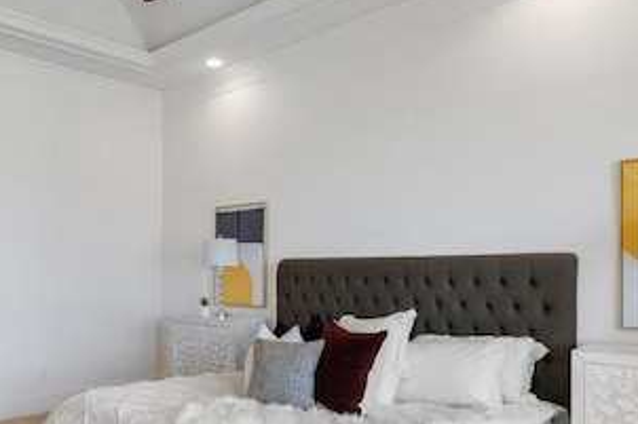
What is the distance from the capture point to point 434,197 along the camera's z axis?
13.6 feet

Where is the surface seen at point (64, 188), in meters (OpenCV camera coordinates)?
(-2.18, -0.21, 4.94)

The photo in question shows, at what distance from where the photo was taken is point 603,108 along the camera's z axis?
145 inches

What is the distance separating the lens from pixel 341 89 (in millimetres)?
4610

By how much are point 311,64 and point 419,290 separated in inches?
74.4

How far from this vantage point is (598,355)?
3.13 metres

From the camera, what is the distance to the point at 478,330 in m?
3.78

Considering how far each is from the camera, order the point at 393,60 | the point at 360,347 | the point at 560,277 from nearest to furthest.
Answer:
1. the point at 360,347
2. the point at 560,277
3. the point at 393,60

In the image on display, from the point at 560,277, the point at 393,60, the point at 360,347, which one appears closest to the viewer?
the point at 360,347

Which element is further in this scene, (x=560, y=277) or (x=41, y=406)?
(x=41, y=406)

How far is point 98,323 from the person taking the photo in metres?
5.13

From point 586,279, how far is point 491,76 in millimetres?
1299

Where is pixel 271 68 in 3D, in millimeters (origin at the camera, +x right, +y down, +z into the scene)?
(-416, -1112, 5002)

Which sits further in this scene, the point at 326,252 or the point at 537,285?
the point at 326,252

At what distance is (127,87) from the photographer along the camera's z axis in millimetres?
5550

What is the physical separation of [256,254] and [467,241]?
66.0 inches

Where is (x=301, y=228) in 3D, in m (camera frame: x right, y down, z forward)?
(-0.16, 0.14, 4.73)

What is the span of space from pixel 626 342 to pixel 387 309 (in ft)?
4.16

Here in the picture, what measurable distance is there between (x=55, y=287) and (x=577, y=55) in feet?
13.0

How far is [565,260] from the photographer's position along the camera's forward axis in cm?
362

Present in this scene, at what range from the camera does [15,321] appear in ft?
14.7

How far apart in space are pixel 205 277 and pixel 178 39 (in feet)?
6.59
